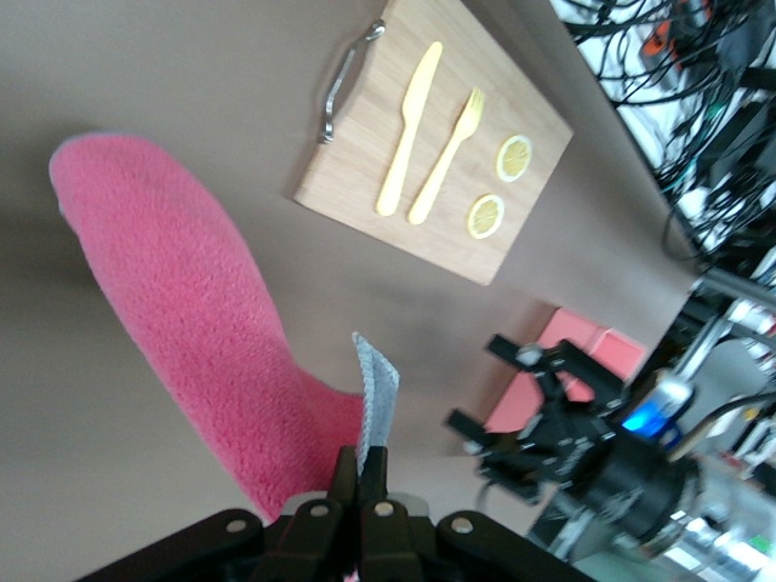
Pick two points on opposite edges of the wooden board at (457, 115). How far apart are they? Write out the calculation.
Physical size ≈ 24.5 cm
Edge pixels: (394, 245), (494, 40)
Apparent size = √((494 - 394)² + (245 - 40)²) = 228 px
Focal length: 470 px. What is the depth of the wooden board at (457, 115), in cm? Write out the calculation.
Distance = focal length × physical size / apparent size = 470 × 24.5 / 228 = 50.5 cm
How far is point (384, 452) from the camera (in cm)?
15.6
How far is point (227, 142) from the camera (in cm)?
39.2
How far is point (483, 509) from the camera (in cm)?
106.7
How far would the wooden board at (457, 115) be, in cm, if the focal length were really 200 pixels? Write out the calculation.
Distance = focal length × physical size / apparent size = 200 × 24.5 / 228 = 21.5 cm
